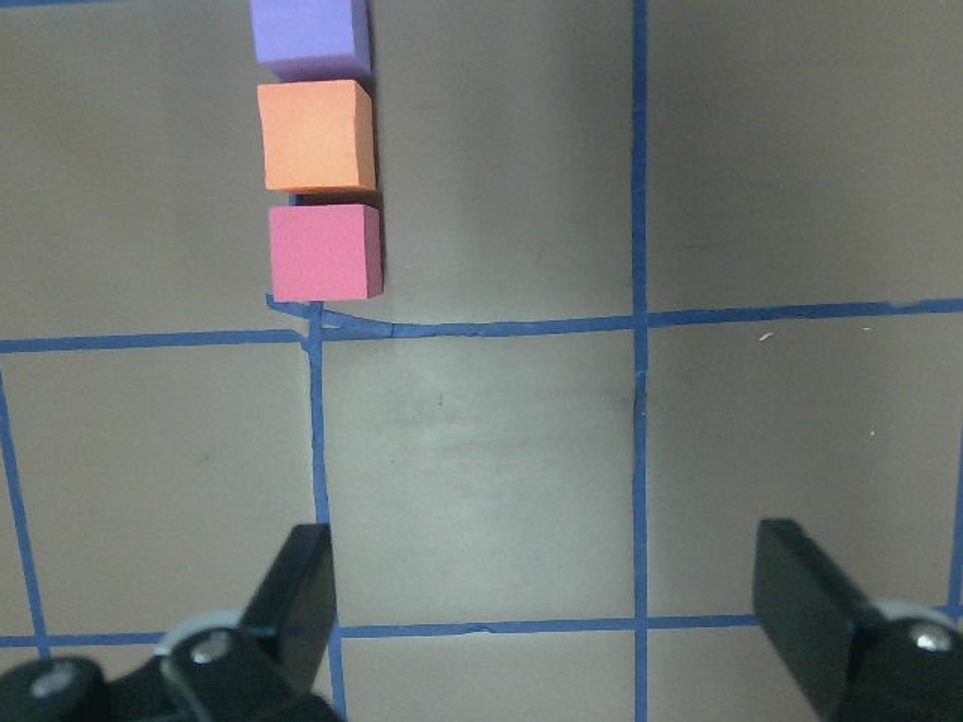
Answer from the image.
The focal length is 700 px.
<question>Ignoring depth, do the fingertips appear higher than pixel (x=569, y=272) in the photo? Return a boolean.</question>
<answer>false</answer>
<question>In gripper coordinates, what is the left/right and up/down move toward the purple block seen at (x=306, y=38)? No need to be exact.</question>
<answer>left: 13 centimetres, up: 17 centimetres</answer>
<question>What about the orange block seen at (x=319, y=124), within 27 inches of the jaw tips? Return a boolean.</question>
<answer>true</answer>
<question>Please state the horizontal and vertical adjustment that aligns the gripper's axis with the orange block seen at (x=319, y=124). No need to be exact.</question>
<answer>left: 12 centimetres, up: 12 centimetres</answer>
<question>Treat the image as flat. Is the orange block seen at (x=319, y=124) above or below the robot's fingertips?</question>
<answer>above</answer>
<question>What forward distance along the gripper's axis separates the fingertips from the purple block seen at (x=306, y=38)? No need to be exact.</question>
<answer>29 centimetres</answer>
